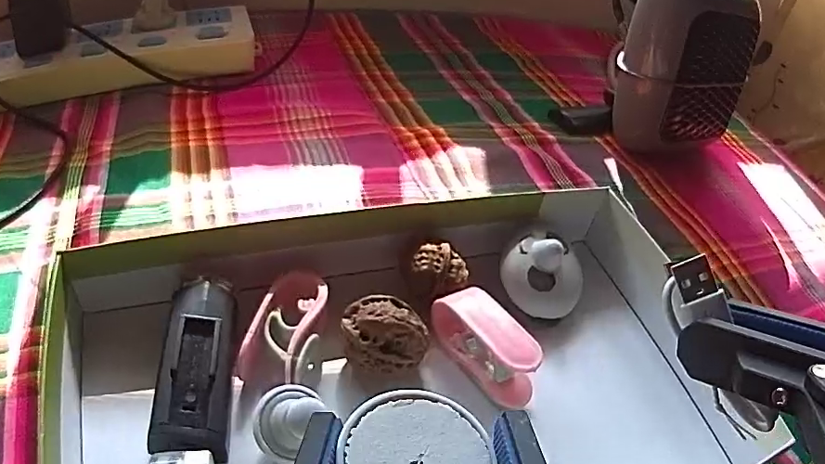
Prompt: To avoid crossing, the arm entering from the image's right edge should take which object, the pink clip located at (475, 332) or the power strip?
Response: the pink clip

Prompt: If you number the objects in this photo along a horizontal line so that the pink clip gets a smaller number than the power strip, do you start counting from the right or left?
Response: right

